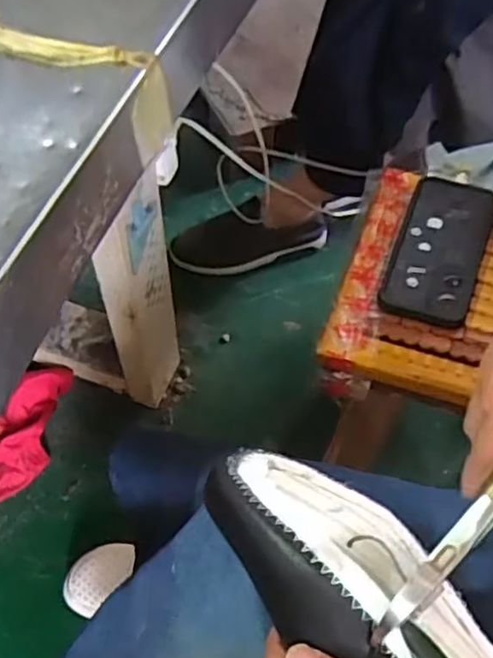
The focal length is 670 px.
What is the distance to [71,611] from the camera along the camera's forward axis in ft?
2.941

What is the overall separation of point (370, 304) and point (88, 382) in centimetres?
58.0

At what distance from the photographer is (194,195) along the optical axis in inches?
56.14

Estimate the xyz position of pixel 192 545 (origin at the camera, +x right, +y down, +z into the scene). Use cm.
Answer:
(-3.7, 14.9, 43.8)

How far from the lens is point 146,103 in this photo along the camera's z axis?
1.402ft

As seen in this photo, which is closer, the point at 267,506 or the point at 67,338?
the point at 267,506

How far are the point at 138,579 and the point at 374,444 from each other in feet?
1.517

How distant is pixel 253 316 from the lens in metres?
1.238

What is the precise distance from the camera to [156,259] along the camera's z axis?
872 mm

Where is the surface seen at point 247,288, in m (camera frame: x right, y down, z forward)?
(-0.001, -0.064, 1.272)

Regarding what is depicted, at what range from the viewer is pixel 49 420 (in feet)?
3.459

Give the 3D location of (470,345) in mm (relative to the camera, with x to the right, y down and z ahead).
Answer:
(198, 19, 615)

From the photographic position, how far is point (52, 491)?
1.006m

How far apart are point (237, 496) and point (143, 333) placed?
56.1 cm

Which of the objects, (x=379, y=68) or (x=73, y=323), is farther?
(x=73, y=323)

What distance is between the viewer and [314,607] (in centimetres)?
33.3

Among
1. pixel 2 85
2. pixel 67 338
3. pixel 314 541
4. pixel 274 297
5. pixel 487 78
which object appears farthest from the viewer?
pixel 274 297

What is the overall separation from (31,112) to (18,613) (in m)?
0.749

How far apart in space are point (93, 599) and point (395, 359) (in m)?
0.536

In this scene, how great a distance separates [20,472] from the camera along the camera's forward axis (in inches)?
39.71

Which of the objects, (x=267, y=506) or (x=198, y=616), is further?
(x=198, y=616)

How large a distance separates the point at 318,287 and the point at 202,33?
725 mm

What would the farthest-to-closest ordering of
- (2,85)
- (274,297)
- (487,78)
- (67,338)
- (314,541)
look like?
(274,297)
(67,338)
(487,78)
(2,85)
(314,541)
